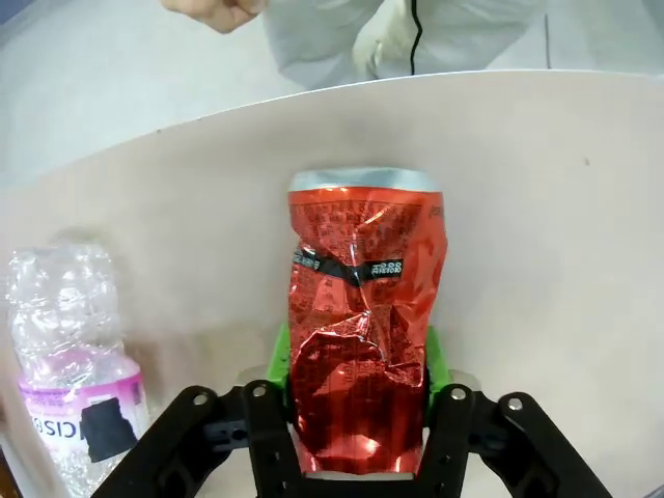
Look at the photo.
Could you check if the point at x=557, y=358 is closer to the camera than 0.067 metres? Reply YES or NO.
Answer:
NO
Find the distance between the worktop at x=540, y=206 and the camera. Roughly is fine. Answer in a sentence.
Answer:
Measured from the camera, the worktop at x=540, y=206 is 0.15 metres away.
The red can at x=364, y=323 is how far from the camera? Roughly is fine. Answer in a sentence.
Answer:
Seen from the camera, the red can at x=364, y=323 lies at a depth of 0.11 metres.
